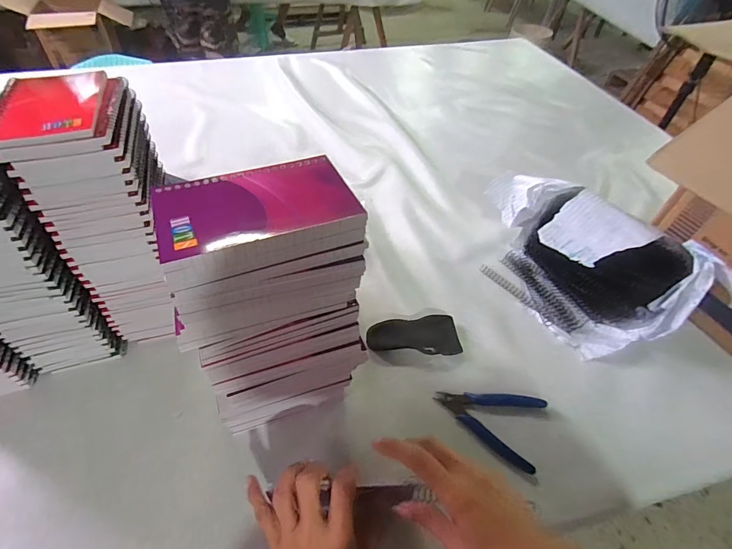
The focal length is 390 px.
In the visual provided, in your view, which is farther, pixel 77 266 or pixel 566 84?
pixel 566 84

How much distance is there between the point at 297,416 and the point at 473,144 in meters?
0.711

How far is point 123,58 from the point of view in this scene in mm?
1658

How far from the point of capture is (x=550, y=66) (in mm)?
1060

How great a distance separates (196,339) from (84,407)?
0.263 metres

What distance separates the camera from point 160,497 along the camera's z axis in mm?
372

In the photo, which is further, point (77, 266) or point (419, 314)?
point (419, 314)

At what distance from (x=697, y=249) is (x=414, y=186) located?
407 mm

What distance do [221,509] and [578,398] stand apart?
1.332ft

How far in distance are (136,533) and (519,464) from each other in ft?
1.241

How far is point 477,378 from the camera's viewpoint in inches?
18.58

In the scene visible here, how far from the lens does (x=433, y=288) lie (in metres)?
0.562

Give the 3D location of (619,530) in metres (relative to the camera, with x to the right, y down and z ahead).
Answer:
(0.658, 0.667, 1.030)

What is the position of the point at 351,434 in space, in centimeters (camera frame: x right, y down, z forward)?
(-1.7, 18.0, 43.5)

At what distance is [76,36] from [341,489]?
216.1 centimetres

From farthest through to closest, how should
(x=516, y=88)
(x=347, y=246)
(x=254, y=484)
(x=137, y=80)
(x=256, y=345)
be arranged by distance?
1. (x=516, y=88)
2. (x=137, y=80)
3. (x=254, y=484)
4. (x=256, y=345)
5. (x=347, y=246)

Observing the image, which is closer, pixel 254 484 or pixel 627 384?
pixel 254 484

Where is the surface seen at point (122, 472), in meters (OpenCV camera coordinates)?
(-0.248, 0.201, 0.386)

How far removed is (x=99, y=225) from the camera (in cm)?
37.2

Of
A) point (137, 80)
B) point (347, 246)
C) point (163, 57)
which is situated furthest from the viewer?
point (163, 57)

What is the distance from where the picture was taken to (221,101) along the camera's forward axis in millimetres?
916

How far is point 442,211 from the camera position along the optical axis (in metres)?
0.675

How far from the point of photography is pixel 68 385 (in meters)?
0.443
